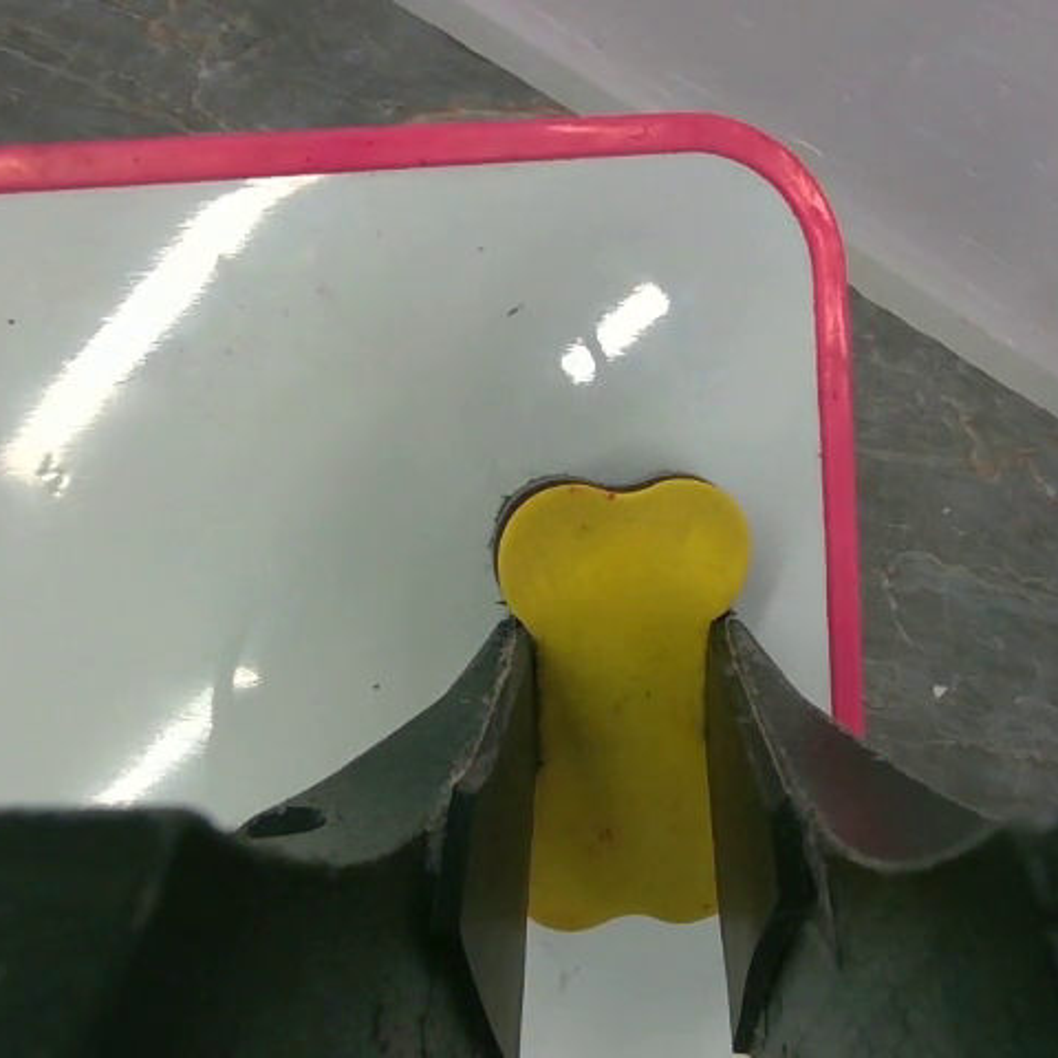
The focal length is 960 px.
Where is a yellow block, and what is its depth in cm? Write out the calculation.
Pixel: (624, 563)
Endpoints: (620, 492), (637, 912)
Apparent size = √((637 − 620)² + (912 − 492)²) = 420 px
Actual size ≈ 6.3 cm
Depth = focal length × actual size ÷ apparent size = 960 × 6.3 ÷ 420 = 14.4 cm
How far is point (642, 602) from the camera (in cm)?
13.8
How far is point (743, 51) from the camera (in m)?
0.35
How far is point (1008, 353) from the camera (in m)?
0.37
